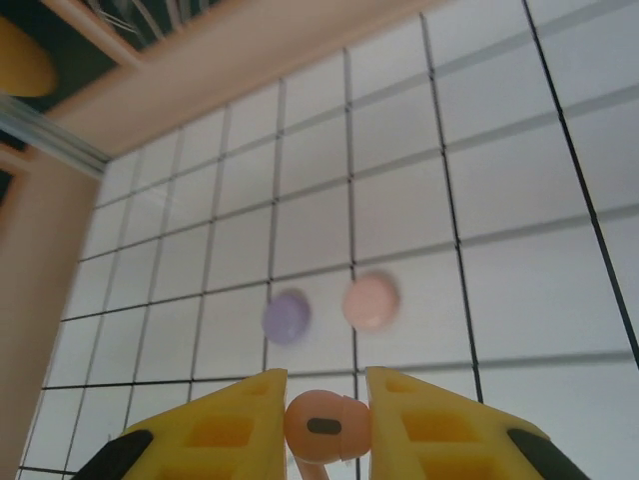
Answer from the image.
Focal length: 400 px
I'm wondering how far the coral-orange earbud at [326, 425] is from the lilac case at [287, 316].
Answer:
About 0.295 metres.
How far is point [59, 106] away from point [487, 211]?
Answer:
About 0.702 metres.
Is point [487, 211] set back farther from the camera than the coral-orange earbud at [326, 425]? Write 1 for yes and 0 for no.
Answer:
1
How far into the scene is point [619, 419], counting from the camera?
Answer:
About 0.243 metres.
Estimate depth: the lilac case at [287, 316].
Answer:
About 0.377 metres.
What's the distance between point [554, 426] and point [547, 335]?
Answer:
About 0.060 metres.
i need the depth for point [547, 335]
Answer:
About 0.280 metres.
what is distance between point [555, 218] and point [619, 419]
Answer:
About 0.143 metres.
